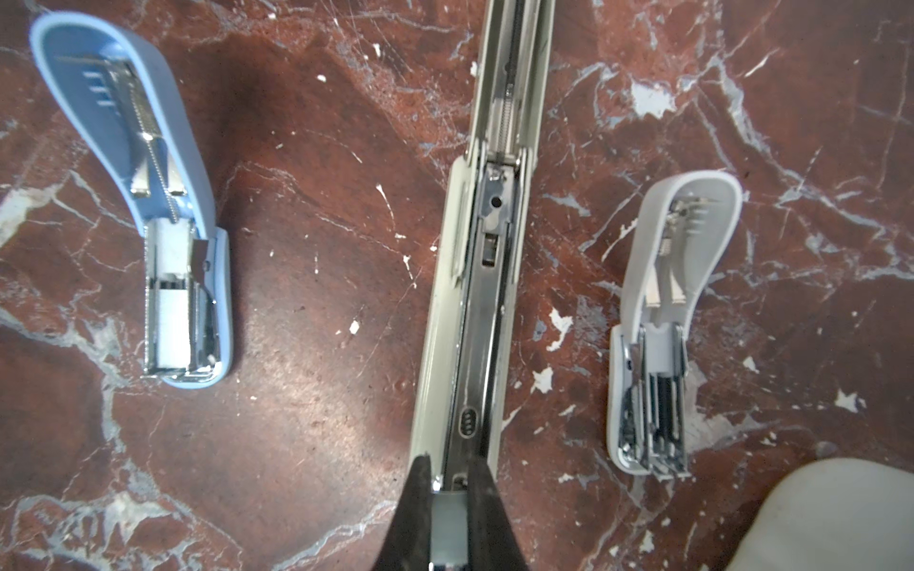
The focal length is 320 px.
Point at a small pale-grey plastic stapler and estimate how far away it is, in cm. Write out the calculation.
Pixel: (663, 321)
Opposite edges: (633, 473), (698, 171)
Size in the image = √((698 - 633)² + (473 - 171)²) = 309 px
Real size ≈ 11.2 cm
Distance from the camera = focal length × real size / size in the image = 320 × 11.2 / 309 = 11.6 cm
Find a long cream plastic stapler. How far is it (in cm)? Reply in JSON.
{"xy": [482, 248], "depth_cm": 11.1}
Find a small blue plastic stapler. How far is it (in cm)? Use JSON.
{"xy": [148, 207], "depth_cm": 11.2}
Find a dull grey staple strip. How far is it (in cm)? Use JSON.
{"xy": [448, 519], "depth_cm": 7.7}
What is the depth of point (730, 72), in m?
0.144
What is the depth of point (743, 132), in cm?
14.5
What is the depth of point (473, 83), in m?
0.137
